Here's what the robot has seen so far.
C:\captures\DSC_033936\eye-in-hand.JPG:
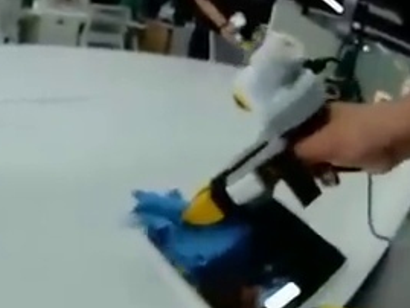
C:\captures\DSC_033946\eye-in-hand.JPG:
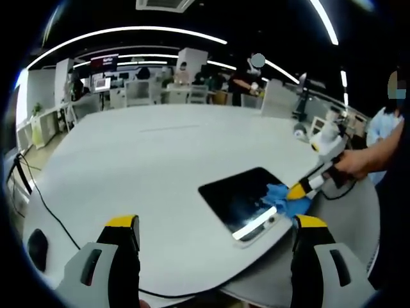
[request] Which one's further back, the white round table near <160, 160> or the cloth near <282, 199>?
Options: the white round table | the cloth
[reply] the white round table
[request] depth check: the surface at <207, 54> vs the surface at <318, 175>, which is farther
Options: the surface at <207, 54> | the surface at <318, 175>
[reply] the surface at <207, 54>
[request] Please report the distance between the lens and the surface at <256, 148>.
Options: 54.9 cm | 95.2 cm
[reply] 54.9 cm
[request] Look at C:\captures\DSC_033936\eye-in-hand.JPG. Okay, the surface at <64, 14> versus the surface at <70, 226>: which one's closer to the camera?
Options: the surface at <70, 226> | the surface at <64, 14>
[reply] the surface at <70, 226>
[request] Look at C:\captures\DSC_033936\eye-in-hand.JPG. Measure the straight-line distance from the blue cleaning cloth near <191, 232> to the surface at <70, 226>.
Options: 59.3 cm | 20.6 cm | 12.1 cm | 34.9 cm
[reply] 12.1 cm
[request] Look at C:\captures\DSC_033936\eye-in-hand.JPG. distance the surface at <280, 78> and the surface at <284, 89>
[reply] 1.0 cm.
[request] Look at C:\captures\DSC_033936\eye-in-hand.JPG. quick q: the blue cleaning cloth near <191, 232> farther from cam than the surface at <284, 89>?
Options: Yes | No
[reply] Yes
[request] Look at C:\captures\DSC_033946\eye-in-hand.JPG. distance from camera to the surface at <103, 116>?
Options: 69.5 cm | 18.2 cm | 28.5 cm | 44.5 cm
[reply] 69.5 cm
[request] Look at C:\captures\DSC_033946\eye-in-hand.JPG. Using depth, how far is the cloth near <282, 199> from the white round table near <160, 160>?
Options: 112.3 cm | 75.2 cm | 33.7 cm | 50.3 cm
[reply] 33.7 cm
